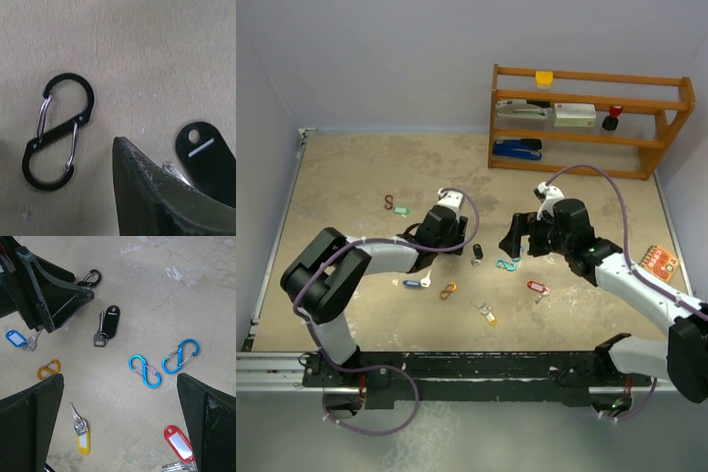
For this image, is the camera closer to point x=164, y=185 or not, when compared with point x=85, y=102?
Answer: yep
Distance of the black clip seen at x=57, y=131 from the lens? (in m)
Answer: 0.155 m
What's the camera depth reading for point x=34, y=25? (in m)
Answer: 0.150 m
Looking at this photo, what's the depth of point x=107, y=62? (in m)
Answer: 0.158 m
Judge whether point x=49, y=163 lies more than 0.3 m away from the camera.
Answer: nope
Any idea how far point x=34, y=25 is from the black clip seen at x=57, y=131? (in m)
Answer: 0.048 m
